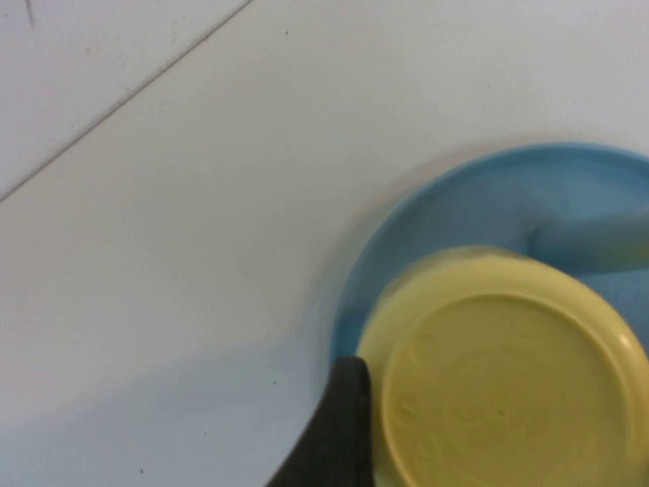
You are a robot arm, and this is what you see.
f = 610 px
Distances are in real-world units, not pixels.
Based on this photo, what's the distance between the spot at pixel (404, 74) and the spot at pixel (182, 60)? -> Around 0.108 metres, point to point.
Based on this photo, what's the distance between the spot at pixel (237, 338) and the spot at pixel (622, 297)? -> Around 0.171 metres, point to point.
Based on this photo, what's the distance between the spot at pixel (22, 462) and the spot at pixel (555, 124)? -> Around 0.291 metres, point to point.
